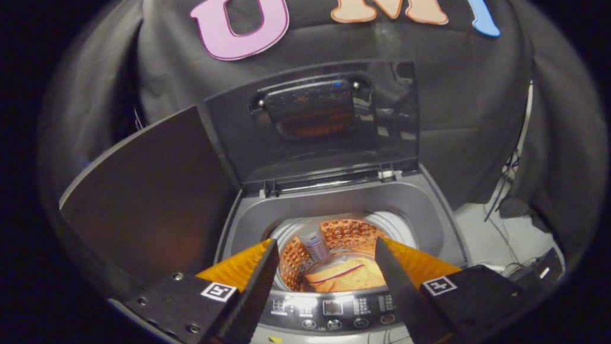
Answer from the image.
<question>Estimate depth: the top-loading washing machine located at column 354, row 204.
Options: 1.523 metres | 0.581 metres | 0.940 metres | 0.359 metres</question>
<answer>0.359 metres</answer>
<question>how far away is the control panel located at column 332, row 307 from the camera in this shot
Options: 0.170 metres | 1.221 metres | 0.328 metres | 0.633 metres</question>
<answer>0.170 metres</answer>
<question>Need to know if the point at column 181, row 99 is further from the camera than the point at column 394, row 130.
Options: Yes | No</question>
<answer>Yes</answer>
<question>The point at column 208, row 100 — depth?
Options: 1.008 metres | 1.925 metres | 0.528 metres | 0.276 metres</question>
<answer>0.276 metres</answer>
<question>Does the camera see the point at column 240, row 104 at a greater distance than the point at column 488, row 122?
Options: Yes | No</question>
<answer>No</answer>
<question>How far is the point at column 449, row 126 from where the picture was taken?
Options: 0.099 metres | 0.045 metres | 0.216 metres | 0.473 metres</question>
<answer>0.473 metres</answer>
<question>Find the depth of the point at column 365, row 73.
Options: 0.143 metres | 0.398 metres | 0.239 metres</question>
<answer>0.239 metres</answer>
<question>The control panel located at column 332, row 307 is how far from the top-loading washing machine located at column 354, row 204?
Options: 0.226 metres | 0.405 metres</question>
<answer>0.226 metres</answer>
